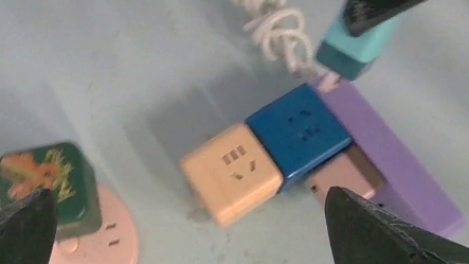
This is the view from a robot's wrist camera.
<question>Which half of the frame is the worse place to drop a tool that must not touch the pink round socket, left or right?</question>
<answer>left</answer>
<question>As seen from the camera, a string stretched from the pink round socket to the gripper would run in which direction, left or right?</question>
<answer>right</answer>
